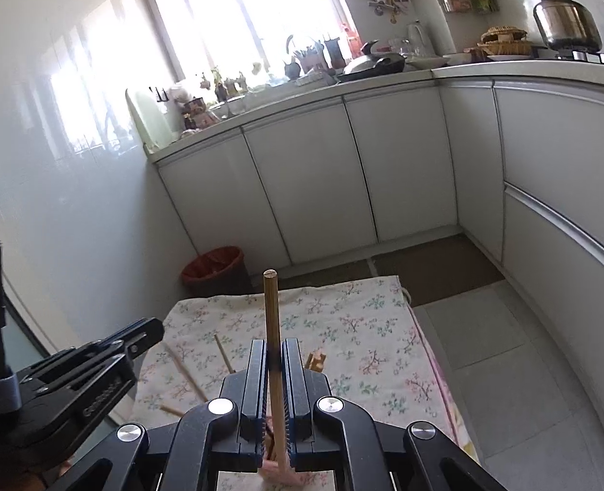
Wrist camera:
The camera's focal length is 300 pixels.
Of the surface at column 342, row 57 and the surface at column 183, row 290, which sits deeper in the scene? the surface at column 342, row 57
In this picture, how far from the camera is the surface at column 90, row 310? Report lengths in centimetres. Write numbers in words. sixty centimetres
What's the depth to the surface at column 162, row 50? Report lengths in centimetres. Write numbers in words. one hundred thirty-eight centimetres
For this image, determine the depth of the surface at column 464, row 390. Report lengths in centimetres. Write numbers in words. sixty-six centimetres
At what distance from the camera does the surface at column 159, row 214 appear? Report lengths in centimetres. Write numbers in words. one hundred six centimetres
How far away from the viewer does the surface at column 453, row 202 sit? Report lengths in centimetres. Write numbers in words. one hundred twenty centimetres
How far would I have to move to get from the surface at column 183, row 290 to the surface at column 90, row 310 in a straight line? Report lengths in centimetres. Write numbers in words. fifty centimetres
